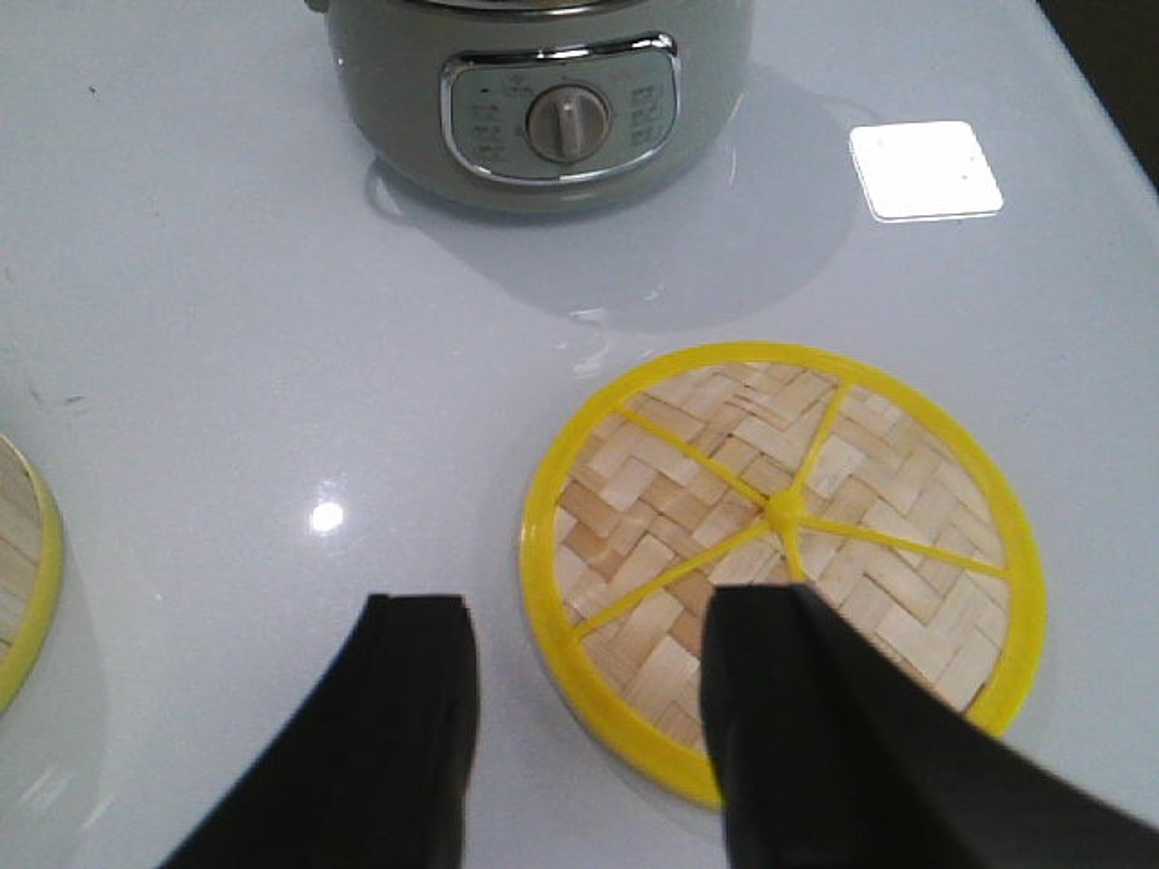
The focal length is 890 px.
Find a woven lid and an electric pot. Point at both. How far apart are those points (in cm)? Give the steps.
Woven lid: pixel (730, 462), depth ≈ 39.2 cm
Electric pot: pixel (504, 104), depth ≈ 43.7 cm
Gap across the image ≈ 20.1 cm
Depth gap = 43.7 − 39.2 = 4.5 cm
Total distance = √(gap across the image² + depth gap²) = √(20.1² + 4.5²) = 20.6 cm
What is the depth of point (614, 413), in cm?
42.6
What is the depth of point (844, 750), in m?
0.083
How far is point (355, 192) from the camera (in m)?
0.549
